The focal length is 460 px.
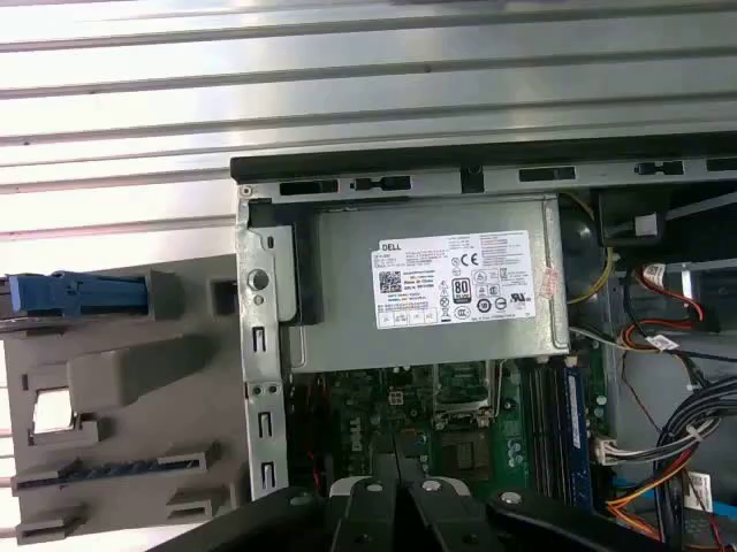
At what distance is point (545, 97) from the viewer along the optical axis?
1.282ft

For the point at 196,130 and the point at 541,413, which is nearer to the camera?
the point at 541,413

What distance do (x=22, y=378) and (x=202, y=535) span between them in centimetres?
35.1

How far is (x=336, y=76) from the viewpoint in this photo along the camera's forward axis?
0.386 metres

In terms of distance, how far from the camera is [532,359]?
1.156ft

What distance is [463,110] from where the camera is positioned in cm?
38.8

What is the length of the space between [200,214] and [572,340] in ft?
1.047

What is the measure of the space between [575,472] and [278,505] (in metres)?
0.312

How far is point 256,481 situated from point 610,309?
305 mm

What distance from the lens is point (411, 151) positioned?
20.9 cm

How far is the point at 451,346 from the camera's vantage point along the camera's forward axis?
21.9cm

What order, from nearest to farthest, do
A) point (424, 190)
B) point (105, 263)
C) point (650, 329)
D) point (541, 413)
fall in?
point (424, 190) → point (650, 329) → point (541, 413) → point (105, 263)

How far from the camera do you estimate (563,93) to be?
39.1 centimetres

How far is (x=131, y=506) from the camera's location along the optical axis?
1.178 ft

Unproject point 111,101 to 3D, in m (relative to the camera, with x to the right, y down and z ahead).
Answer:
(-0.215, -0.151, 0.381)

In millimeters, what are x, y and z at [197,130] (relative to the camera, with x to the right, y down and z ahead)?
(-141, -127, 382)

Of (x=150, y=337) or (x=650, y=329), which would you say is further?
(x=150, y=337)

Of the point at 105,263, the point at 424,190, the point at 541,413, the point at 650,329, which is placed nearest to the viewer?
the point at 424,190

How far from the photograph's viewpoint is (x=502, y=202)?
0.221m

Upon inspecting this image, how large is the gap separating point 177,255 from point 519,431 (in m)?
0.310

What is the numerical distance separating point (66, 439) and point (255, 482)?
0.242m

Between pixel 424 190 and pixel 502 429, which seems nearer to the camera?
pixel 424 190

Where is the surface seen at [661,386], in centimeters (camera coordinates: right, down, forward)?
(25.0, 8.9, 38.2)
